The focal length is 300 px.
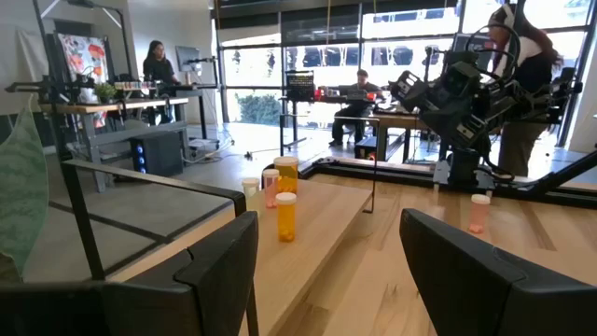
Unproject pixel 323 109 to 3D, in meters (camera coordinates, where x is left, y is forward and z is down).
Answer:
(-0.284, 3.890, -0.791)

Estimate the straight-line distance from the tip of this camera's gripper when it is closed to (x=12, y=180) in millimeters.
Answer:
192

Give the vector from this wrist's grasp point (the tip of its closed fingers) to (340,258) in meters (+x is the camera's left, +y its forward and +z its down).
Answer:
(-0.047, 0.332, 0.108)

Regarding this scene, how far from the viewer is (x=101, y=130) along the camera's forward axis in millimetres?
3007

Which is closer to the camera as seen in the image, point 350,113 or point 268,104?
point 350,113

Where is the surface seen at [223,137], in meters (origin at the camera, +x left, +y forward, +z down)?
(1.099, 4.273, -0.474)

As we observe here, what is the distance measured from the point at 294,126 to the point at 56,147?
268.6 cm

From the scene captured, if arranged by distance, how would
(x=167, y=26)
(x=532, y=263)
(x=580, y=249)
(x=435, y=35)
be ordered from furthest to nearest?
(x=167, y=26), (x=435, y=35), (x=580, y=249), (x=532, y=263)

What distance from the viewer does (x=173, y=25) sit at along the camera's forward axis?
394.1 centimetres

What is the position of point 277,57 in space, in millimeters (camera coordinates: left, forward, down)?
(328, 4182, -1577)

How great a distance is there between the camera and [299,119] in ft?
13.214

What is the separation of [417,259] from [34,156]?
0.220m

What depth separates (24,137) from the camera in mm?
182

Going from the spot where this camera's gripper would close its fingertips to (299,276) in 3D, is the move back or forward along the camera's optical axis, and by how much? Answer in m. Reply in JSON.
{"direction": "forward", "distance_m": 0.219}

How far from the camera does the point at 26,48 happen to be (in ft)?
10.644

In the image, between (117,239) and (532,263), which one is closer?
(532,263)

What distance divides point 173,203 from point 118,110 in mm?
1013

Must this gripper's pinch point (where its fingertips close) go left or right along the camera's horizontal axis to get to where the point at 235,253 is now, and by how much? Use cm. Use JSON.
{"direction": "left", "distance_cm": 2.7}

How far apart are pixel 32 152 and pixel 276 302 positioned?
0.224 metres

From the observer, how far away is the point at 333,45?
3941 millimetres

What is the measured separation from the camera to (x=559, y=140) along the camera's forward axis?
3.132 meters

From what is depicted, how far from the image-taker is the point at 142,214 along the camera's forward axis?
8.285 feet

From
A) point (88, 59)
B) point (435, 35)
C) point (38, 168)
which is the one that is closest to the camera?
point (38, 168)

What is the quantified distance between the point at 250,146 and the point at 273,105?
75.5cm

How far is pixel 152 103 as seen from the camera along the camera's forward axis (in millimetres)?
3008

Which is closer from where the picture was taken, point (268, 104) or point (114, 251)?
point (114, 251)

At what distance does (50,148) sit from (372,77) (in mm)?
3847
